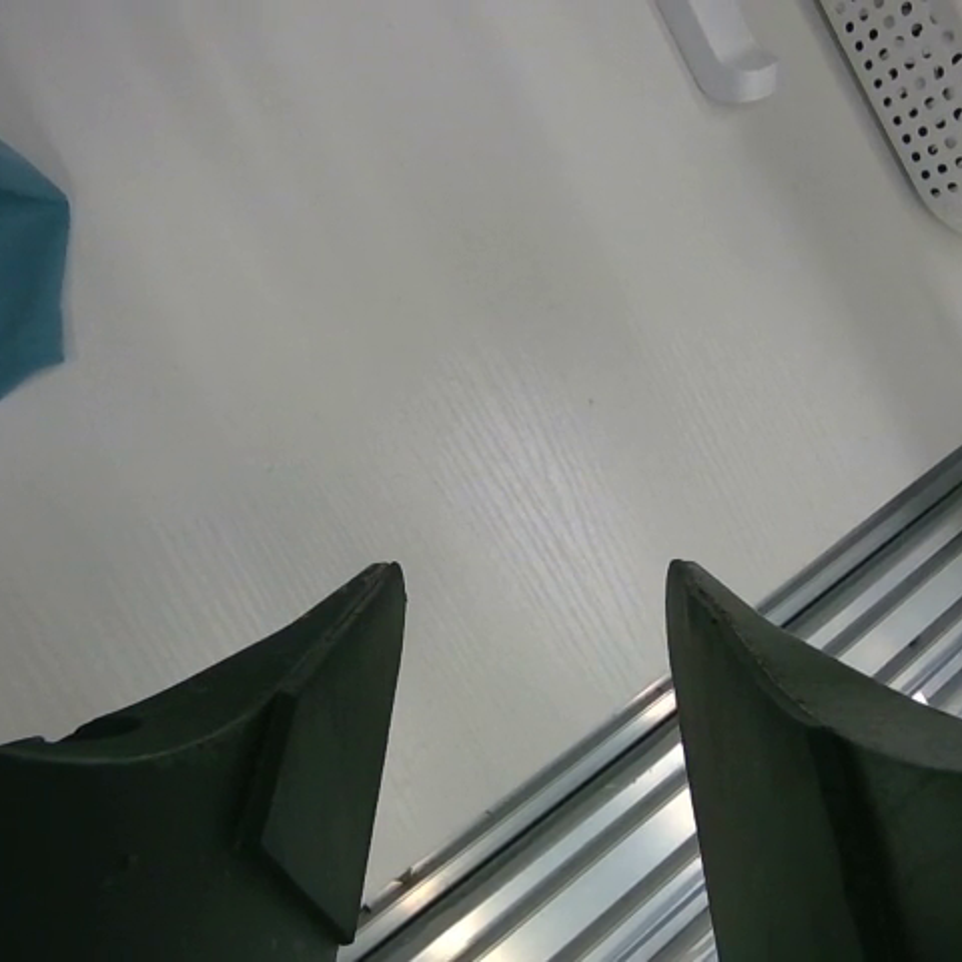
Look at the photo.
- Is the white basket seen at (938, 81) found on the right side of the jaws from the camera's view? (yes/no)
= yes
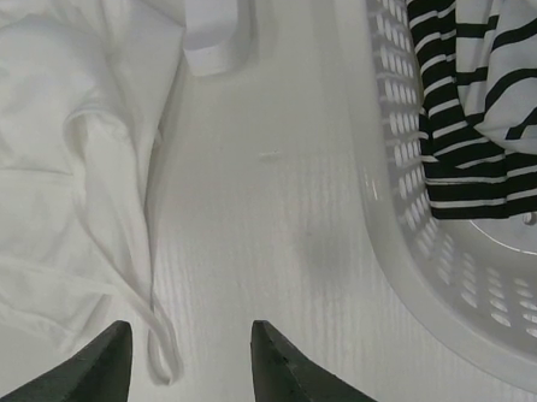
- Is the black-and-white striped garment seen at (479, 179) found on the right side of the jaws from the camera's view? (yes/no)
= yes
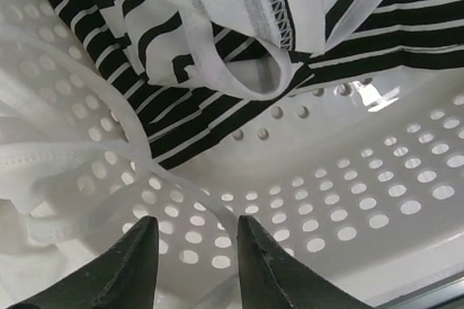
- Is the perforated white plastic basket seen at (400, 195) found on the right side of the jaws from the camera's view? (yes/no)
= yes
